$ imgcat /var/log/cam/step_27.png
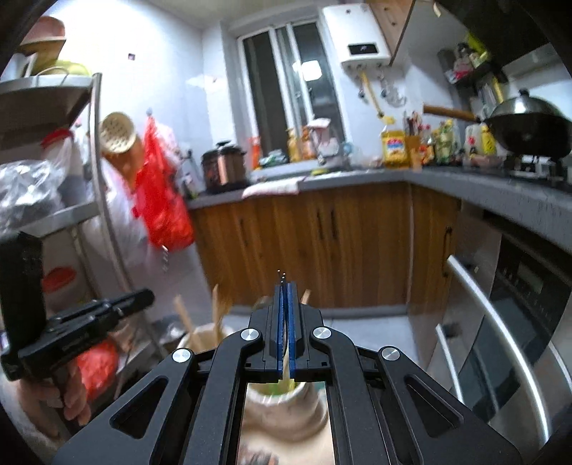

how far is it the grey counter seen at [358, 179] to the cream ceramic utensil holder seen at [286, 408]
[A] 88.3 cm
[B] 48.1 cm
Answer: [A] 88.3 cm
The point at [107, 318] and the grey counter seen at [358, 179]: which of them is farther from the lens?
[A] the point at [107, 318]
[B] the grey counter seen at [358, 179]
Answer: [B] the grey counter seen at [358, 179]
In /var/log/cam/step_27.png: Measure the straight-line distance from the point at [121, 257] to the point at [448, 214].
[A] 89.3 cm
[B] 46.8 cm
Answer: [A] 89.3 cm
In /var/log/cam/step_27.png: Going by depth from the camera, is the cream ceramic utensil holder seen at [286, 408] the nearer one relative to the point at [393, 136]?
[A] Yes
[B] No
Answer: [A] Yes
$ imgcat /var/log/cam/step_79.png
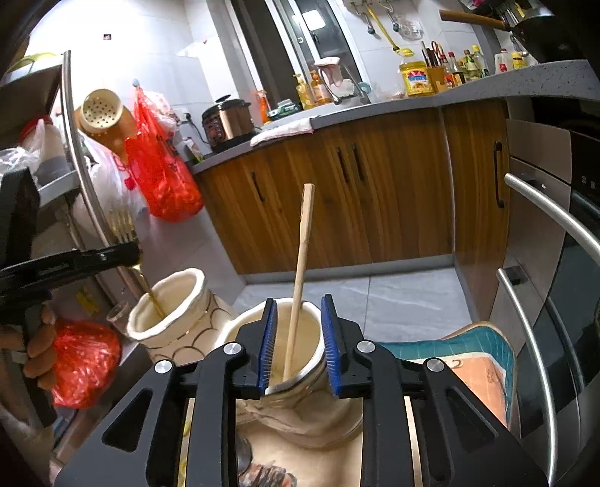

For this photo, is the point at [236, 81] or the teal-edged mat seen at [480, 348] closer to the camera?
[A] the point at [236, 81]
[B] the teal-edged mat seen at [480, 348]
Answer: [B] the teal-edged mat seen at [480, 348]
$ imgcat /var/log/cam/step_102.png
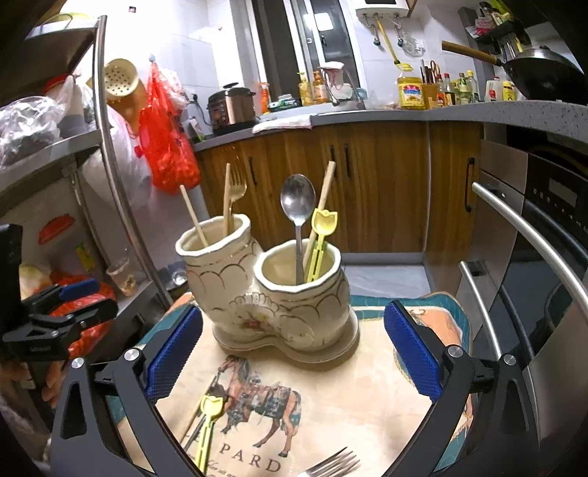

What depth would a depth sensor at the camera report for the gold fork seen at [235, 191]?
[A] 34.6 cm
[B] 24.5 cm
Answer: [B] 24.5 cm
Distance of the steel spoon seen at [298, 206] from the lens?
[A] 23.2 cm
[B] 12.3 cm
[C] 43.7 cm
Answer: [A] 23.2 cm
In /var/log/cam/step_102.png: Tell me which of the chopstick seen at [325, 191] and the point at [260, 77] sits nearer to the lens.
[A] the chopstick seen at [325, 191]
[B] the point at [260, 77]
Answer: [A] the chopstick seen at [325, 191]
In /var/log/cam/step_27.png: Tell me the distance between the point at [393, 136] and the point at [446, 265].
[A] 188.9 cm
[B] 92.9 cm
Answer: [B] 92.9 cm
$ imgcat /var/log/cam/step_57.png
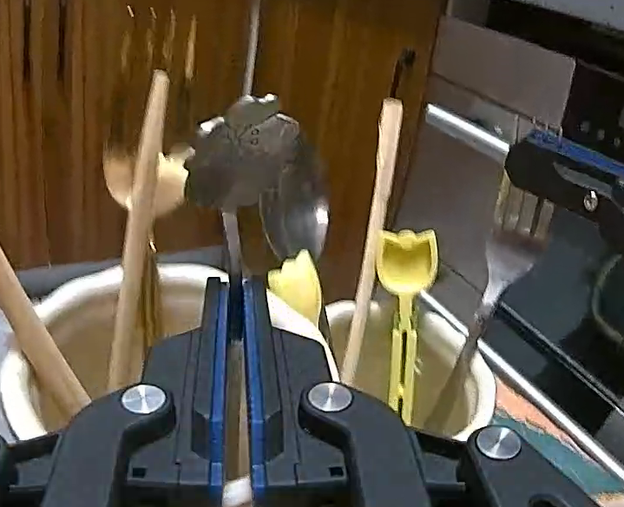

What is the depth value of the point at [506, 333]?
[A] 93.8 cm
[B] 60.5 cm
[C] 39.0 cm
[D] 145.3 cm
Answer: [B] 60.5 cm
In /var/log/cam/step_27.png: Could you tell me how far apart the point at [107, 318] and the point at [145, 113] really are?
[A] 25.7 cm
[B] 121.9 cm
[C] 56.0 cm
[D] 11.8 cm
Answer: [B] 121.9 cm
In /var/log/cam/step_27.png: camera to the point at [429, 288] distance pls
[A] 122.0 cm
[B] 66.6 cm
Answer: [B] 66.6 cm
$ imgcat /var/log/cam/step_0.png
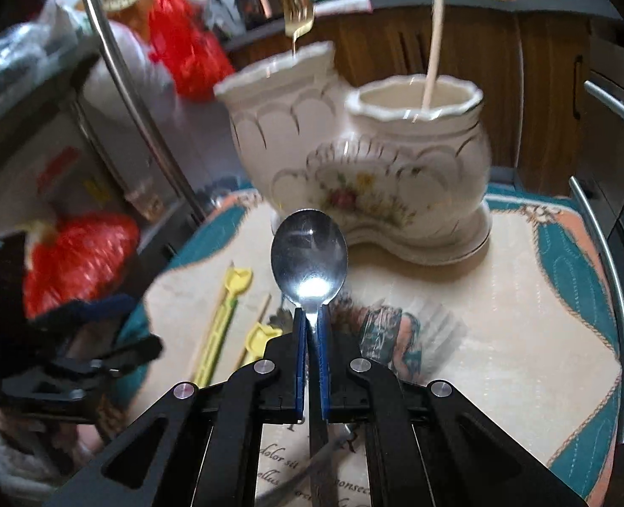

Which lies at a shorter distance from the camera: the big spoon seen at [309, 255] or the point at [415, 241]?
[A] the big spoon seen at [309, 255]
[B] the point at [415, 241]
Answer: [A] the big spoon seen at [309, 255]
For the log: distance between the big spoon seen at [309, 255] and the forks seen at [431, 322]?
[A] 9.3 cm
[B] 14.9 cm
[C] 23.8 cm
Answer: [A] 9.3 cm
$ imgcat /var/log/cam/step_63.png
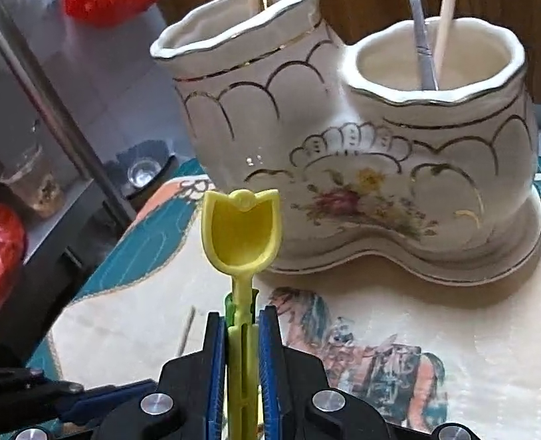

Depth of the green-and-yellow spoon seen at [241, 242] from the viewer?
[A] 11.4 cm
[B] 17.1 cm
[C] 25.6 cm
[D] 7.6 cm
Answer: [A] 11.4 cm
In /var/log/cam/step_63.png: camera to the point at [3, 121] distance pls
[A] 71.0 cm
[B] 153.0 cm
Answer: [A] 71.0 cm
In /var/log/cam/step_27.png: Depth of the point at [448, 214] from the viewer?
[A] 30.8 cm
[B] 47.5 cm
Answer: [B] 47.5 cm
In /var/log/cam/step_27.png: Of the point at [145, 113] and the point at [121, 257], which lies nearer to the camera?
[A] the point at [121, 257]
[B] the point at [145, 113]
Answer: [A] the point at [121, 257]
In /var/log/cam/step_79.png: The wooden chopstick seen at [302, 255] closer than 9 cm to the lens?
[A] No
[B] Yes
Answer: [A] No
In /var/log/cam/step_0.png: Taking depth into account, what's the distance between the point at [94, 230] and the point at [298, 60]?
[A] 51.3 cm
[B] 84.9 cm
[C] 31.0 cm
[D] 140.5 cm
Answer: [A] 51.3 cm
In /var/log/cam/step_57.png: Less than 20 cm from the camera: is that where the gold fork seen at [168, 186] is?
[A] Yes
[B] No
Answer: [A] Yes
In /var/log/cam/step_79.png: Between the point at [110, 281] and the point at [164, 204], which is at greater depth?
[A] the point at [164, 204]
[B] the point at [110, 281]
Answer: [A] the point at [164, 204]
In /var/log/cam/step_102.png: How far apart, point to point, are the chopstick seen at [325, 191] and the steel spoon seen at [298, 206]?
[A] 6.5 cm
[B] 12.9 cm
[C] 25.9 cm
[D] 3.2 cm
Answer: [D] 3.2 cm
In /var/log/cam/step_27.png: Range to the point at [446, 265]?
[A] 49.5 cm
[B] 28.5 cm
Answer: [A] 49.5 cm
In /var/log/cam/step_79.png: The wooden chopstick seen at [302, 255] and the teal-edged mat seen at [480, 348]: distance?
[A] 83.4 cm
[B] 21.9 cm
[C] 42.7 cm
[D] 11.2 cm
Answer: [B] 21.9 cm
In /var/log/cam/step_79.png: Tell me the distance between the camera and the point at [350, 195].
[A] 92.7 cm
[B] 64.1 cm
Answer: [A] 92.7 cm
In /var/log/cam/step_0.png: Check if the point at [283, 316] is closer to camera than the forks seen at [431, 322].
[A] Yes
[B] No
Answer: [B] No
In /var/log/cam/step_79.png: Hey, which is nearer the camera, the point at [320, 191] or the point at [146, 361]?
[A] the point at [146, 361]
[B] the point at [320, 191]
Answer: [A] the point at [146, 361]
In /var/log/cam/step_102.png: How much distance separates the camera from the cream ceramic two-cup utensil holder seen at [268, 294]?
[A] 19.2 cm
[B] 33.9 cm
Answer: [A] 19.2 cm
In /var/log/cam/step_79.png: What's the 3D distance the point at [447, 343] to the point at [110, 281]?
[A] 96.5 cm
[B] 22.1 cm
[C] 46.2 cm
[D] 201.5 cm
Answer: [A] 96.5 cm
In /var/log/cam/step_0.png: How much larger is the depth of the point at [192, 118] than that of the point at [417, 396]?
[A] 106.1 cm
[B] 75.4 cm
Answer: [B] 75.4 cm
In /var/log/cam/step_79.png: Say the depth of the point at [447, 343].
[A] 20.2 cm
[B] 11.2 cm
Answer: [A] 20.2 cm
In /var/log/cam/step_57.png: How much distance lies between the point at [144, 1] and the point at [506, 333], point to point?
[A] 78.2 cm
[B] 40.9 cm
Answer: [A] 78.2 cm
